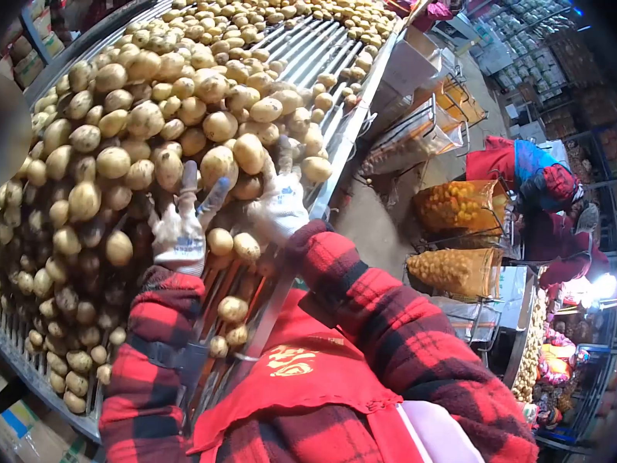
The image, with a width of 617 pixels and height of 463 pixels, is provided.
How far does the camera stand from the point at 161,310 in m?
0.25

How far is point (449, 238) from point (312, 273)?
1.67m

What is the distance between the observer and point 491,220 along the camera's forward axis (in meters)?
1.31

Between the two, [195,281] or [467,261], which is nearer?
[195,281]

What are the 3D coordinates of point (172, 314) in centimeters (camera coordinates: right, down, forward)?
(-17.7, 10.7, 25.9)

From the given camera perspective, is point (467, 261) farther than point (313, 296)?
Yes

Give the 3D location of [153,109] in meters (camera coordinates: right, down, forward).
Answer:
(-0.206, -0.170, 0.238)

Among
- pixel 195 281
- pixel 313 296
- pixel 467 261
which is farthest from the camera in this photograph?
pixel 467 261

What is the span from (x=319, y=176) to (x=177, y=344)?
1.183 ft

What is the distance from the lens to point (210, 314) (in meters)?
0.39

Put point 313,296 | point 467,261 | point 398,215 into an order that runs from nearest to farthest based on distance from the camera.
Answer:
point 313,296
point 467,261
point 398,215

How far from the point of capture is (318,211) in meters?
0.43

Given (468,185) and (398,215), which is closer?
(468,185)

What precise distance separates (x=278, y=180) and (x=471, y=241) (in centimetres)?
173.4

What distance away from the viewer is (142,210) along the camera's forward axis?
279 mm

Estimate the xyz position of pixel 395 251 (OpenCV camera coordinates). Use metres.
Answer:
(0.629, 0.138, 1.627)

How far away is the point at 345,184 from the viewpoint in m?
1.53

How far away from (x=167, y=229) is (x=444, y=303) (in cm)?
136.6

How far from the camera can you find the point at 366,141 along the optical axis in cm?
153.2

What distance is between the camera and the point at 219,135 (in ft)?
1.06

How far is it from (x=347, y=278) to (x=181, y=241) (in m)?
0.24

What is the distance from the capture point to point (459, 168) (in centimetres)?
234.4

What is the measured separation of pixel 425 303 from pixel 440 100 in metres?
2.77
